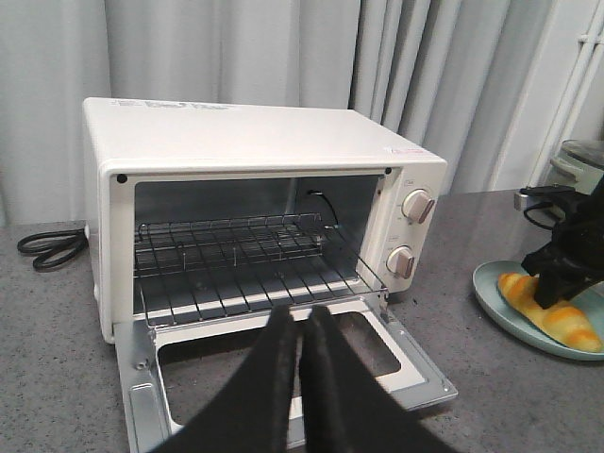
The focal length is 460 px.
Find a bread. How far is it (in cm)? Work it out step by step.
Pixel: (562, 321)
Edge pixels: (539, 327), (560, 299)
Apparent span = √((560 − 539)² + (327 − 299)²) = 35 px
Real span ≈ 4.4 cm
Distance from the camera = focal length × real span / apparent span = 460 × 4.4 / 35 = 57.8 cm
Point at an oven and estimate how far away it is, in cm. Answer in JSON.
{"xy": [229, 212], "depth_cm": 61.2}
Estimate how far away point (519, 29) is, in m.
0.922
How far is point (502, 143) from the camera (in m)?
1.042
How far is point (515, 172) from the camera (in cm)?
109.4
